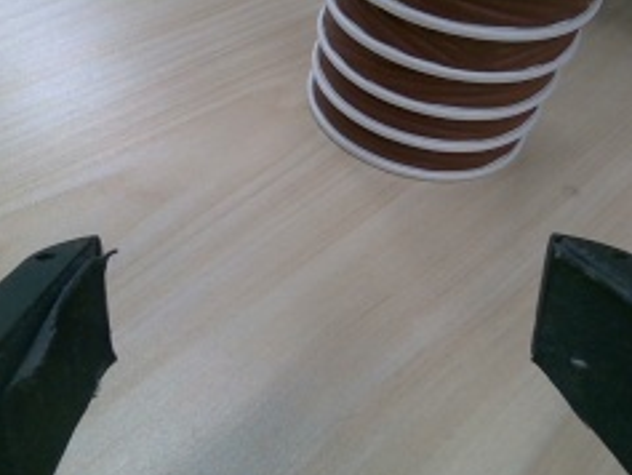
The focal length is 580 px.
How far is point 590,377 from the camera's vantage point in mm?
89

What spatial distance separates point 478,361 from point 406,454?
3.7 centimetres

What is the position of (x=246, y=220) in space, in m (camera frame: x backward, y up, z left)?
(-0.193, 0.006, 0.024)

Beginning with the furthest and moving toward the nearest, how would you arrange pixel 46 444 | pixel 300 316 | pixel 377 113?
pixel 377 113
pixel 300 316
pixel 46 444

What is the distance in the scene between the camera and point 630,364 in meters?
0.081

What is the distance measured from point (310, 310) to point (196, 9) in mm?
167

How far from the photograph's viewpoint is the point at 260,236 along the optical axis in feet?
0.621

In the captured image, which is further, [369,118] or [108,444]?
[369,118]

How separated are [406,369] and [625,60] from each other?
0.679 ft

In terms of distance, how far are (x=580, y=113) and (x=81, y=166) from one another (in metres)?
0.204

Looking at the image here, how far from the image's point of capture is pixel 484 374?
170 mm

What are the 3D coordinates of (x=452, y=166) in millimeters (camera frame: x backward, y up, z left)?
(-211, 25, -48)

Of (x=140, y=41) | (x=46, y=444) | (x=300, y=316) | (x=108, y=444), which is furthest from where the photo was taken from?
(x=140, y=41)

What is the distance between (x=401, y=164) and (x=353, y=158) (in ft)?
0.060

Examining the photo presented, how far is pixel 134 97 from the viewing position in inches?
8.75

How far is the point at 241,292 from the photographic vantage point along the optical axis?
175mm

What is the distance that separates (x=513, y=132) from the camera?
0.207 meters

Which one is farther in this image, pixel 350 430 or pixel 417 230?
pixel 417 230

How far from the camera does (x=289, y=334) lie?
0.553 ft

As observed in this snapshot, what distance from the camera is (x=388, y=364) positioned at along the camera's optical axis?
0.551 ft

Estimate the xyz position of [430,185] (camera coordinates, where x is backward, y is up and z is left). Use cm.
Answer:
(-21.5, 1.9, -4.1)

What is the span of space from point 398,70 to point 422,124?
0.81 inches

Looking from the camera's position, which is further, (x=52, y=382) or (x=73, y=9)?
(x=73, y=9)
